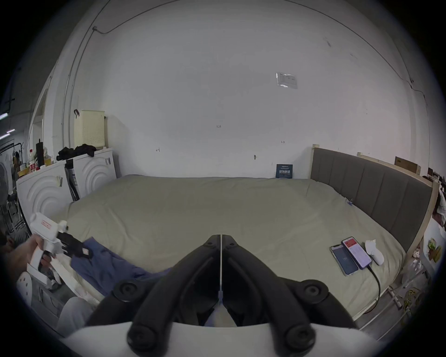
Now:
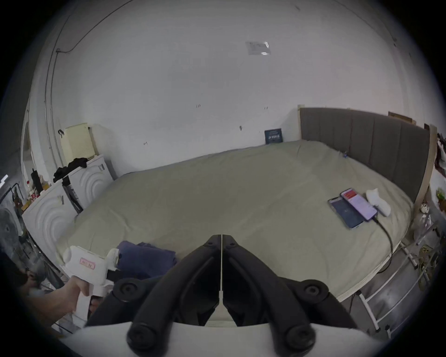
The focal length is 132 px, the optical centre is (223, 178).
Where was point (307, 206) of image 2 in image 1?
[312, 250]
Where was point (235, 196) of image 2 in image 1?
[245, 229]
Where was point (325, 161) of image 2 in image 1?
[331, 206]
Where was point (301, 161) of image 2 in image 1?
[310, 203]
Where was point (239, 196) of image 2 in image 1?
[249, 230]
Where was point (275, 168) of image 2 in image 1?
[285, 206]
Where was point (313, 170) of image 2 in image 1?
[320, 214]
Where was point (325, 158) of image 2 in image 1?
[331, 203]
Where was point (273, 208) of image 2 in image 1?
[280, 247]
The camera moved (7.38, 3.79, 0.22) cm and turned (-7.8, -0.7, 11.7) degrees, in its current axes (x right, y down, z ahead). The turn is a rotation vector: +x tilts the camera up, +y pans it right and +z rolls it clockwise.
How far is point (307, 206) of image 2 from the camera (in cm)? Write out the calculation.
In image 1: (312, 250)
Lens distortion: too large to triangulate
Depth ≈ 35.3 cm
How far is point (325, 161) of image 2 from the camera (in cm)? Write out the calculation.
In image 1: (331, 206)
Lens distortion: too large to triangulate
Depth ≈ 52.3 cm
